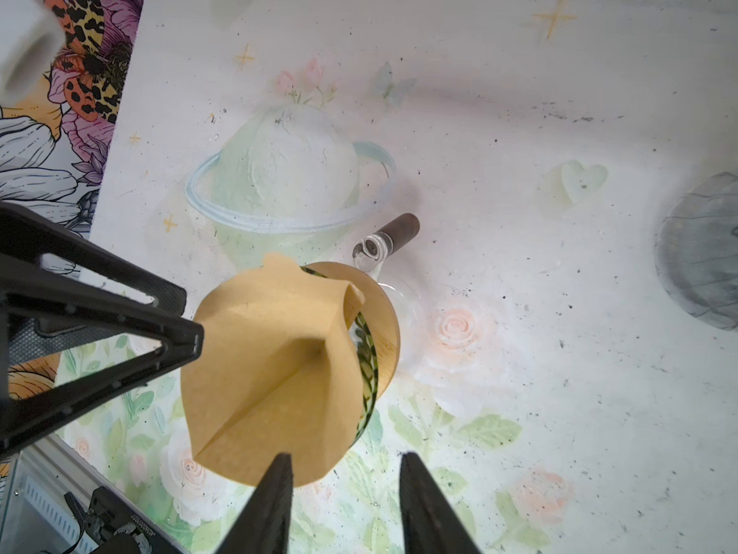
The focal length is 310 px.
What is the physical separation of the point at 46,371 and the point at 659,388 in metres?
0.826

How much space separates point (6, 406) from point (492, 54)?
0.392m

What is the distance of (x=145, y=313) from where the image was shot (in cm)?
10.9

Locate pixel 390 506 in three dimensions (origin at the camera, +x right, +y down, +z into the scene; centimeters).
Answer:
(2.1, 21.9, 30.8)

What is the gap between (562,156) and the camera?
0.945 ft

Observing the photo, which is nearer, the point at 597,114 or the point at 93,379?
the point at 93,379

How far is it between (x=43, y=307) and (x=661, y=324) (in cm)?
37.5

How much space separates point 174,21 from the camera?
1.368 ft

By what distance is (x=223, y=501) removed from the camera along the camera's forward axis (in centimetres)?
36.0

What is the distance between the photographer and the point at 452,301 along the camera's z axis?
304 mm

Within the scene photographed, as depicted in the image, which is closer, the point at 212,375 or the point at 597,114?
the point at 212,375

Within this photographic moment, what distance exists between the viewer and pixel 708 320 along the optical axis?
0.791 feet

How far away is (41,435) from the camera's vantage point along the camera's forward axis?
0.091 meters

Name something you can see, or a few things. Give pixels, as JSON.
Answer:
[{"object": "green glass dripper", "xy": [364, 365]}]

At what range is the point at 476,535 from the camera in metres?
0.287

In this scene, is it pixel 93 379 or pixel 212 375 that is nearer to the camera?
pixel 93 379

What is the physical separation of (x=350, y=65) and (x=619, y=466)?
431 millimetres

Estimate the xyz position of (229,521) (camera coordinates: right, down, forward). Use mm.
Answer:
(-174, 283, 357)
